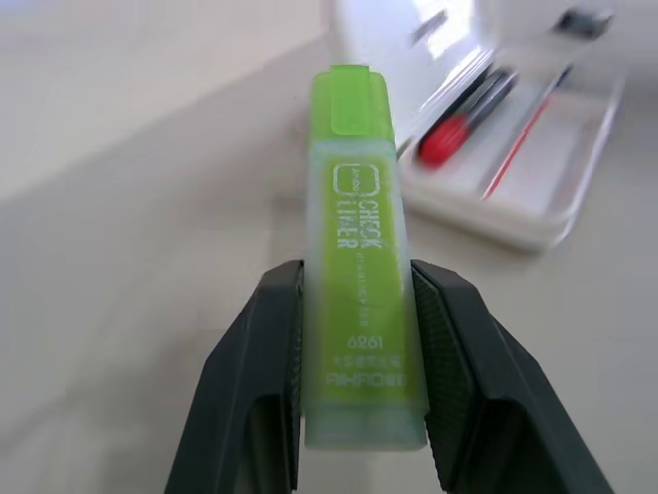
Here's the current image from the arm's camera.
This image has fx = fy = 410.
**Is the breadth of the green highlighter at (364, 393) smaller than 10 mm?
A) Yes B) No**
B)

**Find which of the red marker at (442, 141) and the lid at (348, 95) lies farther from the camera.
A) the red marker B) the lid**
A)

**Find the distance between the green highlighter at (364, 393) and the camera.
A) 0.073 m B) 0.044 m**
A)

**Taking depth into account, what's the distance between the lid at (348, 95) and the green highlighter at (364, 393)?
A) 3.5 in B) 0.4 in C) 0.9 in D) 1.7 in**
A)

